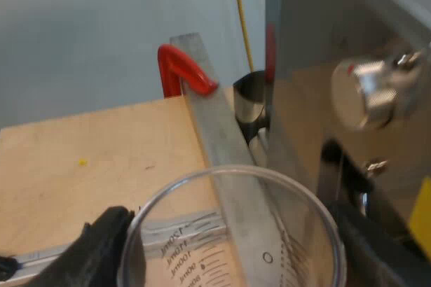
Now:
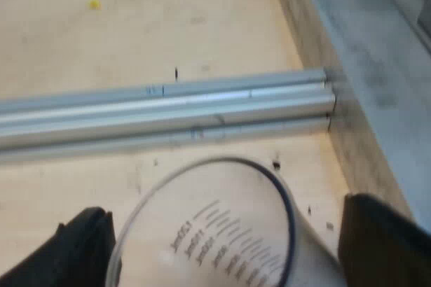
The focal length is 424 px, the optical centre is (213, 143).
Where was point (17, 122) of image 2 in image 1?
hidden
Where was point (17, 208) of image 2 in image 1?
out of view
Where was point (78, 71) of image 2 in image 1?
[79, 215]
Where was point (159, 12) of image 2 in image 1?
[125, 164]
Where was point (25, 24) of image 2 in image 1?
[39, 182]
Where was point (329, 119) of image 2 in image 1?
[226, 235]
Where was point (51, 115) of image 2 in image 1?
hidden
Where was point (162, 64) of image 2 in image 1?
[130, 204]
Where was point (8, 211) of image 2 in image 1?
out of view
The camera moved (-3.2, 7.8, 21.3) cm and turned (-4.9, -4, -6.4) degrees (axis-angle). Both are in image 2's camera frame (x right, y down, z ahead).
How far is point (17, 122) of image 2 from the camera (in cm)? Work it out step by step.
Match in image 1: hidden, so can't triangulate
Depth by eye ≈ 24.1 cm
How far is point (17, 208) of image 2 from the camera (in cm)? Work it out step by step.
Match in image 1: out of view, so can't triangulate
Depth by eye ≈ 23.4 cm
